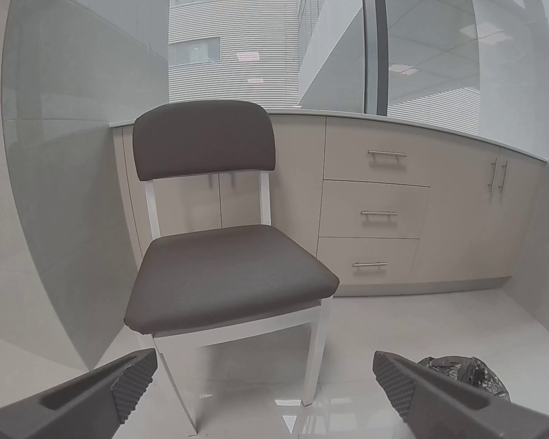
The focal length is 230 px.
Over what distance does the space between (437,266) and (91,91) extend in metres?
1.557

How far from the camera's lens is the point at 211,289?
1.209 feet

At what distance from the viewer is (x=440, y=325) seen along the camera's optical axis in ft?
2.756

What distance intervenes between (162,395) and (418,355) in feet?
2.969

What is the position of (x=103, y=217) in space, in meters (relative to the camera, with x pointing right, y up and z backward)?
(-0.614, 0.019, -0.712)

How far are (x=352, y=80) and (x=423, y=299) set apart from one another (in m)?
1.296

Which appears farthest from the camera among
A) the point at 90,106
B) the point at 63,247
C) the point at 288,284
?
the point at 90,106

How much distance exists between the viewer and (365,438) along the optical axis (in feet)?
1.431

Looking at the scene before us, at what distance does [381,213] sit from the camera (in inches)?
34.15

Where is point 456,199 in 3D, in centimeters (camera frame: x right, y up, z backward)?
(77.3, 9.7, -84.3)

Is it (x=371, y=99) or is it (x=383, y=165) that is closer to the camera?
(x=383, y=165)

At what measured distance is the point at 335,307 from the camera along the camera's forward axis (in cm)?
99.1

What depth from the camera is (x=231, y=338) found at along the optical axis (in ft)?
1.229

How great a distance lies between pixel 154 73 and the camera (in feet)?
3.289

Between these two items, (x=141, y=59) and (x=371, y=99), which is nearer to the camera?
(x=141, y=59)

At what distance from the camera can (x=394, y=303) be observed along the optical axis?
3.309 feet

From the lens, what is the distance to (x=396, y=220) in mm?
880

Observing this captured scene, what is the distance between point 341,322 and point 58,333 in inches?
40.88

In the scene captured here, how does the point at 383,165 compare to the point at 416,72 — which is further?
the point at 416,72

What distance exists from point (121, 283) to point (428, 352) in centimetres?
125.4

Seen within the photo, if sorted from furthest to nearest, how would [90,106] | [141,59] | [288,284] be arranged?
[141,59], [90,106], [288,284]

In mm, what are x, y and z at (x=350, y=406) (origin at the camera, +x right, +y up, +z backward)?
(232, -541, -536)

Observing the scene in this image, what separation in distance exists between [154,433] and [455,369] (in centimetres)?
77.4
